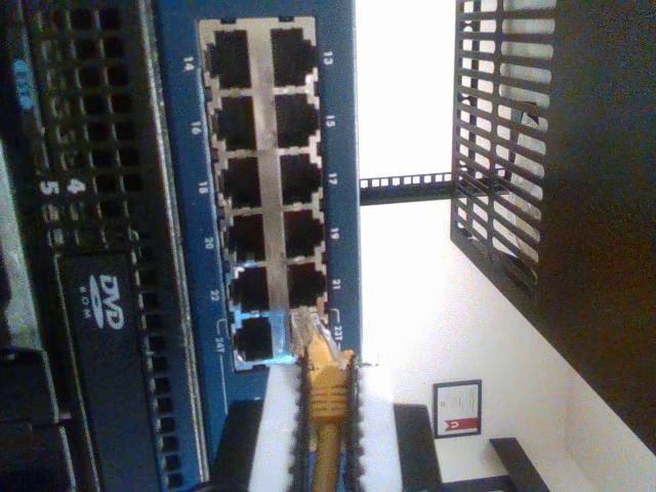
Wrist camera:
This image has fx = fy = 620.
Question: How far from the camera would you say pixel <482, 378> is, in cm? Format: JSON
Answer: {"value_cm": 282.6}

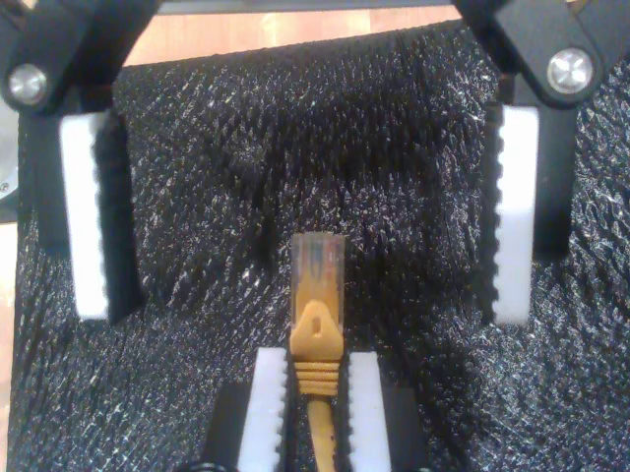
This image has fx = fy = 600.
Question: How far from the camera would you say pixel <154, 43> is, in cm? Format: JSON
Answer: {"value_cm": 59.1}

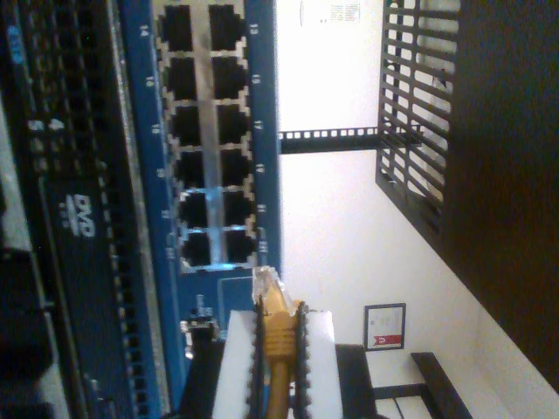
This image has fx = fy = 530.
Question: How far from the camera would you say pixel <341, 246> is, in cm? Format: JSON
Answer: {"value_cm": 267.0}

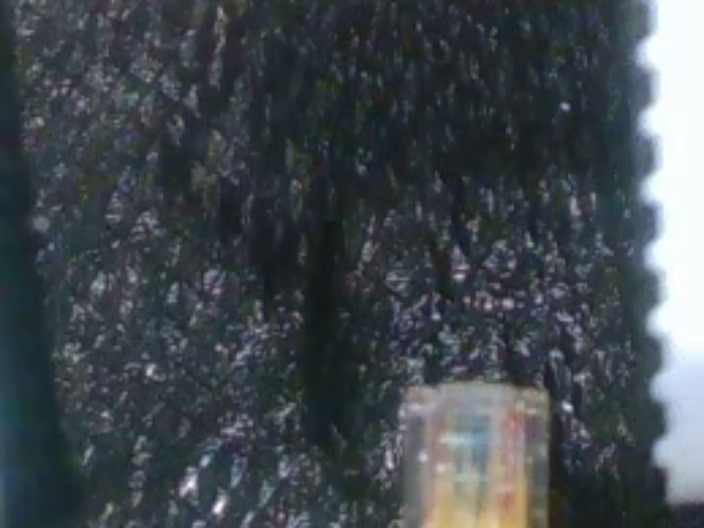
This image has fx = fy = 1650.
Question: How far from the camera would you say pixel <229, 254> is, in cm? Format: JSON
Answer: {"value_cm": 42.9}

